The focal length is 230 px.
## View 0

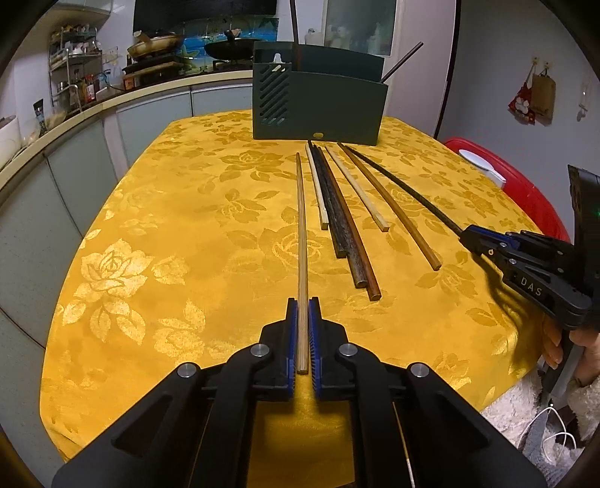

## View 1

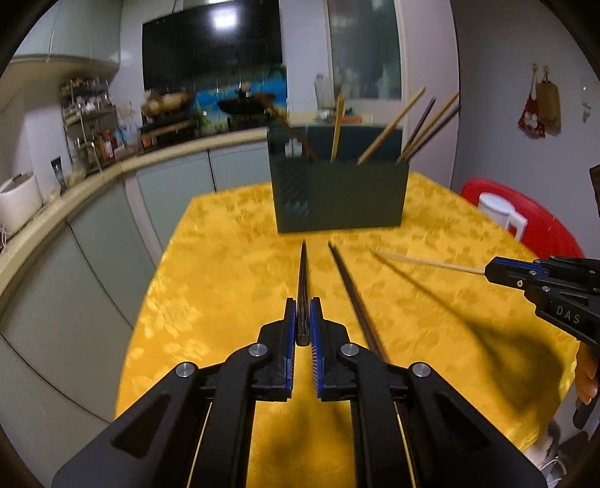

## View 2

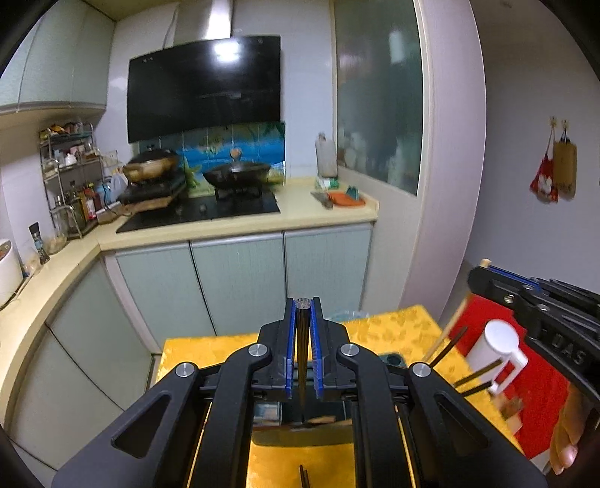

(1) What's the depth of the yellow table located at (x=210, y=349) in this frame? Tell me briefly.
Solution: I'd say 45.0 cm.
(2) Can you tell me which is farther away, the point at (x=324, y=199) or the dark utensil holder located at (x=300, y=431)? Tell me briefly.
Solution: I'd go with the point at (x=324, y=199).
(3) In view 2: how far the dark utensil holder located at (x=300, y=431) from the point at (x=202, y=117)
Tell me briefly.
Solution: About 125.2 cm.
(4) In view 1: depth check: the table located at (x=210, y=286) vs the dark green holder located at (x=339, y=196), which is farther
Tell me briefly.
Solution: It would be the dark green holder.
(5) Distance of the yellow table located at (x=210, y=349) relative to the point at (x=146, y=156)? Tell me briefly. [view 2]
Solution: Roughly 86.0 cm.
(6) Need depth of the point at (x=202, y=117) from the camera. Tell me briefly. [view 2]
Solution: I'd say 95.3 cm.
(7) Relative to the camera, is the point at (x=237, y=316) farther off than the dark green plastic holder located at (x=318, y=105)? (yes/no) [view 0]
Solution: No
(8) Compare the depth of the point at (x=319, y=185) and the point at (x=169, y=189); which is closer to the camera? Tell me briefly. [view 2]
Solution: The point at (x=169, y=189), I think.
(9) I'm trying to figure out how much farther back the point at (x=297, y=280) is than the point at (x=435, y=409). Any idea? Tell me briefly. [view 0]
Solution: My estimate is 10.5 cm.
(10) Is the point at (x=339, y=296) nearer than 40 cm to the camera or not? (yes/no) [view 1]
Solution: Yes
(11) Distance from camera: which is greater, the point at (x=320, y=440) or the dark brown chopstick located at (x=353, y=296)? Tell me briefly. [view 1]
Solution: That would be the dark brown chopstick located at (x=353, y=296).
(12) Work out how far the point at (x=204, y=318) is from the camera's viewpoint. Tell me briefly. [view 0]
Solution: Maybe 12.4 cm.
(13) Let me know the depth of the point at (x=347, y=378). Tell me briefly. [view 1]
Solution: The depth is 6.5 cm.
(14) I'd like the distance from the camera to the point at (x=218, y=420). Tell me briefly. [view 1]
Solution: Somewhere near 4.1 cm.
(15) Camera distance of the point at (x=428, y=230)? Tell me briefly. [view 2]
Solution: Its depth is about 68.5 cm.
